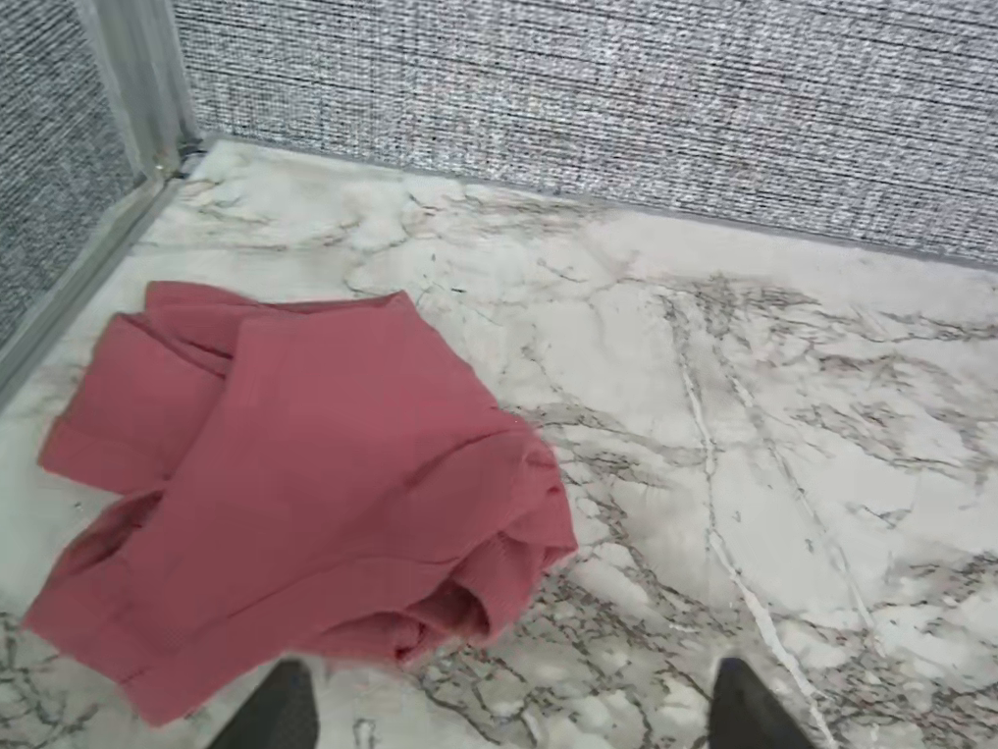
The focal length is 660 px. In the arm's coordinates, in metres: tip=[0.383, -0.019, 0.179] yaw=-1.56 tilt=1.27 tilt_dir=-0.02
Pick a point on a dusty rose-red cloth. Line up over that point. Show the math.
Dusty rose-red cloth: pixel (289, 492)
Spot straight below the gripper: below the picture
Offset right in the picture ≈ -0.072 m
Offset up in the picture ≈ 0.117 m
Picture right, in the arm's axes = (cos(yaw), sin(yaw)) = (cos(-1.56), sin(-1.56)) = (0.011, -1.000)
Picture up, in the arm's axes = (-sin(yaw), cos(yaw)) = (1.000, 0.011)
Move = offset right × picture right + offset up × picture up = -0.072 × (0.011, -1.000) + 0.117 × (1.000, 0.011) = (0.116, 0.073) m
New position = tip + move = (0.383, -0.019) + (0.116, 0.073) = (0.499, 0.054) m
Distance to move = √(0.116² + 0.073²) = 0.137 m
Lined up before the move (within 0.02 m)? 0.137 ≥ 0.02, so no
